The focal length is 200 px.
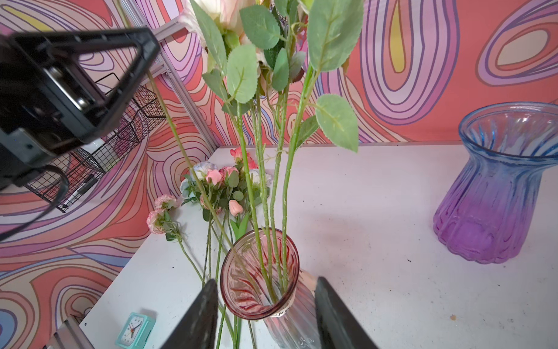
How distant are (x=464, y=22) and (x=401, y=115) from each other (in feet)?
0.660

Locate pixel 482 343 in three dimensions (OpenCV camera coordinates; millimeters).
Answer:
(273, 213, 302)

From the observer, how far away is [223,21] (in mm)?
171

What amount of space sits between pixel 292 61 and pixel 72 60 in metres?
0.173

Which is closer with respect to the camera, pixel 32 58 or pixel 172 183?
pixel 32 58

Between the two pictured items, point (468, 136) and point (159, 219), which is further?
point (159, 219)

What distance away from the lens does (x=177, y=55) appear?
2.347 feet

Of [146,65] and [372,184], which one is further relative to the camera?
[372,184]

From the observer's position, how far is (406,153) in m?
0.566

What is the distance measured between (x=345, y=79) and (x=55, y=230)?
0.894 m

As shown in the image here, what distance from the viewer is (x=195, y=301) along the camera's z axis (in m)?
0.076

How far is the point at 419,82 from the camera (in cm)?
51.7

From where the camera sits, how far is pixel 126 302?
51.9 cm

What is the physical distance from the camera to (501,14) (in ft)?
1.322

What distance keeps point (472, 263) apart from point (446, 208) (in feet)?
0.303

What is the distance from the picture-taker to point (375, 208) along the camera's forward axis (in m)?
0.486

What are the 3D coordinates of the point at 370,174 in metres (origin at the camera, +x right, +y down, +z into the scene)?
(0.237, 0.000, 0.556)

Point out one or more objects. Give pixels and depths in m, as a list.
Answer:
- pink vase (241, 293): 0.247 m
- purple-blue vase (494, 196): 0.282 m
